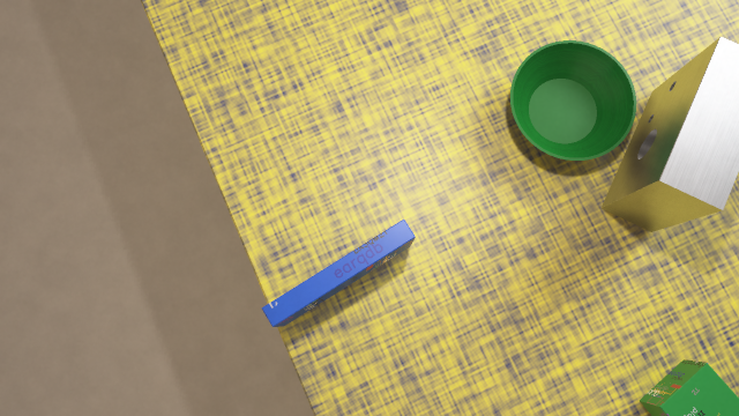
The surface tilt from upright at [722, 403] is 90 deg.
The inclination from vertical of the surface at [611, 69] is 32 deg.
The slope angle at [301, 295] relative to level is 0 deg.
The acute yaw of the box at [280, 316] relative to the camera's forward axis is 58 deg.
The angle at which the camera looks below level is 80 deg.
